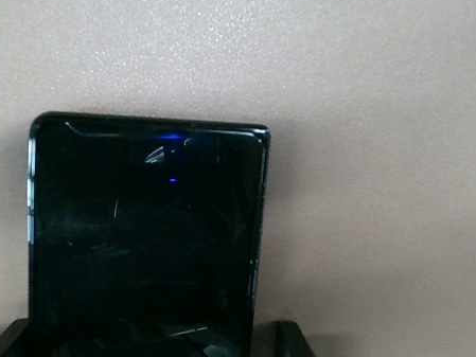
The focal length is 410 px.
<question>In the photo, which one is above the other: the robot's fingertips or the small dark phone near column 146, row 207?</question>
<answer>The small dark phone near column 146, row 207</answer>
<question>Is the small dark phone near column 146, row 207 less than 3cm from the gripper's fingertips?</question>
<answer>No</answer>
